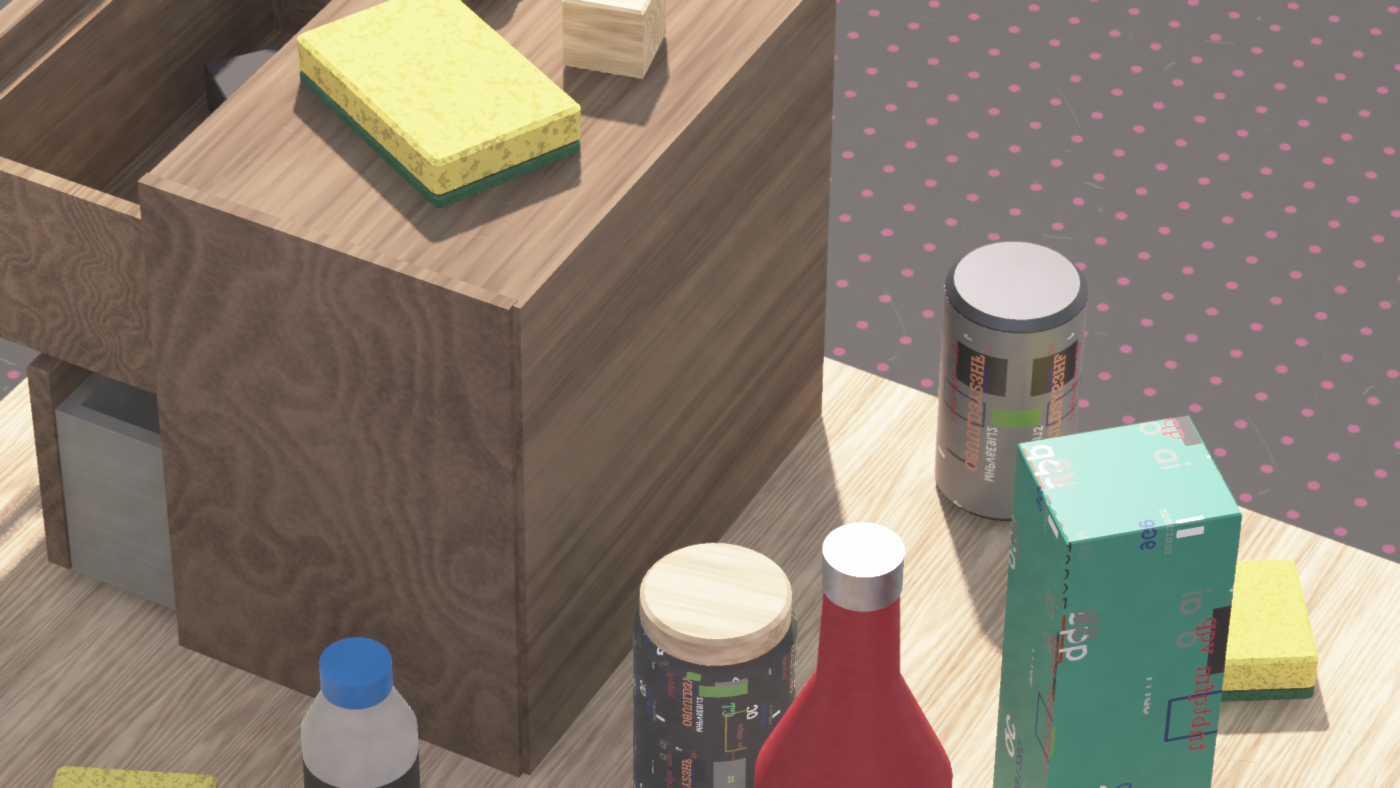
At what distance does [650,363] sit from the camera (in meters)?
1.935

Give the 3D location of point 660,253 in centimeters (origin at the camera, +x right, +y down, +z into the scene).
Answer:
(-1.7, -6.0, 190.6)

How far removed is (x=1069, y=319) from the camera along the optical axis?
2.023m

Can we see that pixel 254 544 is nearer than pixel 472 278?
No

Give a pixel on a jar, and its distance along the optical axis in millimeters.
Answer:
[710, 666], 1822 millimeters

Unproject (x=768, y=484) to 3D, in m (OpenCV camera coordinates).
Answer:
(0.033, 0.043, 2.113)

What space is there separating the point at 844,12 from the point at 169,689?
1855 mm

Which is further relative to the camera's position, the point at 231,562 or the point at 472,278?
the point at 231,562

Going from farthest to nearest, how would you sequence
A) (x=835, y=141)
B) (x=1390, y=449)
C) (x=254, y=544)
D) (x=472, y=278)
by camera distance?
(x=835, y=141) → (x=1390, y=449) → (x=254, y=544) → (x=472, y=278)

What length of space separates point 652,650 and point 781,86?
0.286 meters

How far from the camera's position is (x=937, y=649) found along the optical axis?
2025 mm

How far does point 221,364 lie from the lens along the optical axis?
1.895 metres

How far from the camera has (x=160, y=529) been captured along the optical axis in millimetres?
2002

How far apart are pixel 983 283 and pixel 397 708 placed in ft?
1.206

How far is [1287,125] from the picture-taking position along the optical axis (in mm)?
3641

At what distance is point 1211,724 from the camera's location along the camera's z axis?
1.859 m

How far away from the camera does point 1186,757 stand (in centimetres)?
186.8

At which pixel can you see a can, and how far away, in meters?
(1005, 368), 2.030 meters

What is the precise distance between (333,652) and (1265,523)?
49.4 cm
